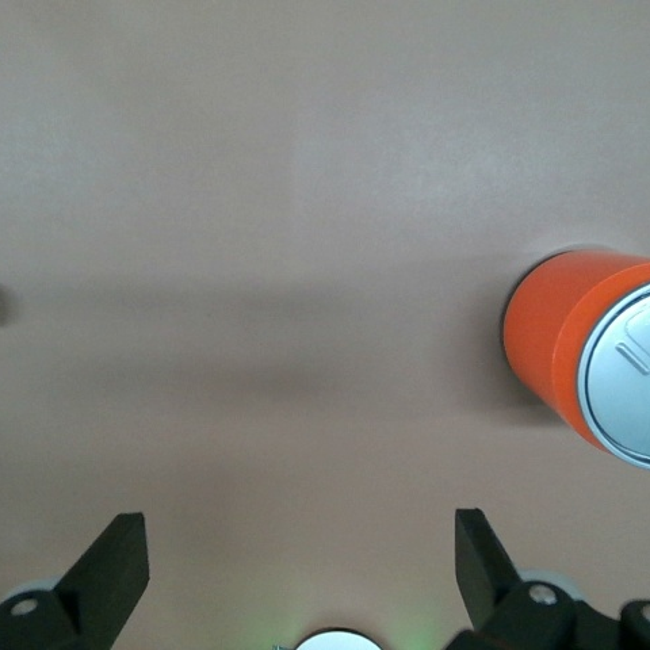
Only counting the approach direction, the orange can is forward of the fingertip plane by 25 cm.
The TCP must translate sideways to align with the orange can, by 26 cm to the right.
